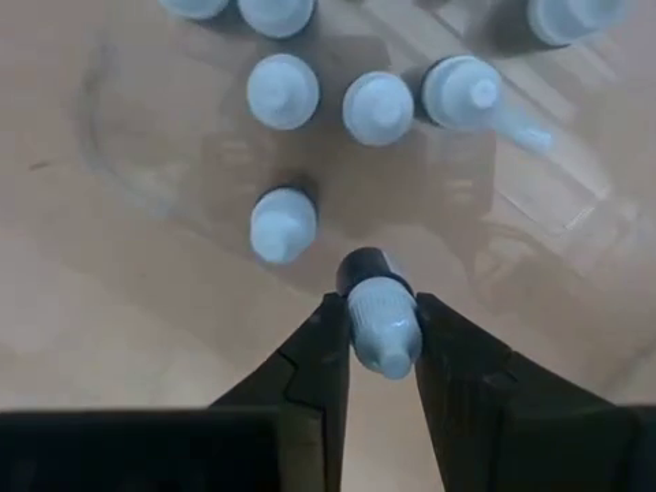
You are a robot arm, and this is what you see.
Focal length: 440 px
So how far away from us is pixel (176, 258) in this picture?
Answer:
166 mm
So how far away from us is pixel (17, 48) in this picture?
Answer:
142 mm
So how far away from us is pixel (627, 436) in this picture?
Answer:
40 mm
